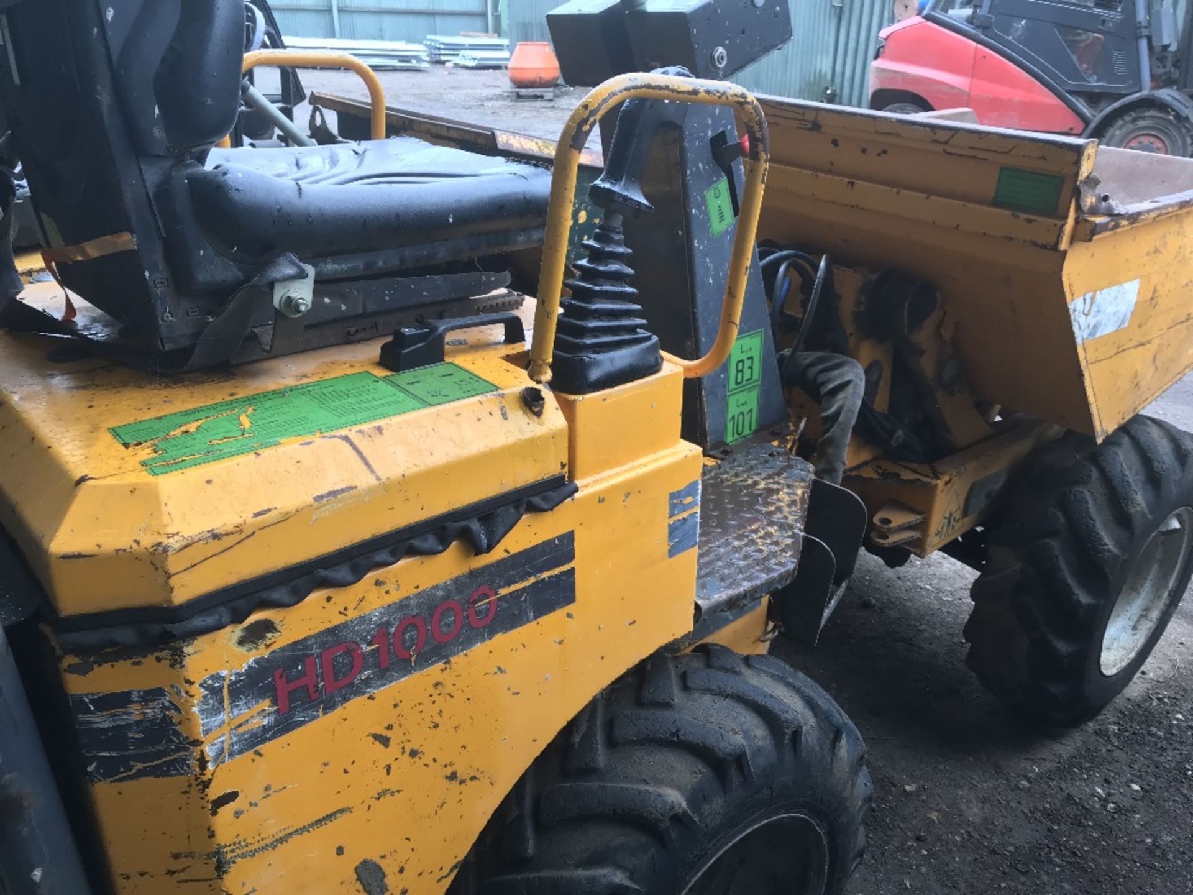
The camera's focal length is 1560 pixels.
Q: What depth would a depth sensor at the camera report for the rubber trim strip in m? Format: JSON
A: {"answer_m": 1.50}
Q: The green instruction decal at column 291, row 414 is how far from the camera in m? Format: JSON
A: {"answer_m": 1.58}
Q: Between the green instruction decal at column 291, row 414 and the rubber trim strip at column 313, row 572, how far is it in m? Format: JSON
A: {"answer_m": 0.18}
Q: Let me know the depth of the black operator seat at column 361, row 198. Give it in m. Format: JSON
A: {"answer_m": 1.70}
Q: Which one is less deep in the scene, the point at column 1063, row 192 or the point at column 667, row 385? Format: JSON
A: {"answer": "point at column 667, row 385"}
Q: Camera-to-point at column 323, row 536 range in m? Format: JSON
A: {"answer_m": 1.50}
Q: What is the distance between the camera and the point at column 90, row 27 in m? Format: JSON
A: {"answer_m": 1.51}
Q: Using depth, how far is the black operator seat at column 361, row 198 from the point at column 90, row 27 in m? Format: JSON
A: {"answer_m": 0.33}
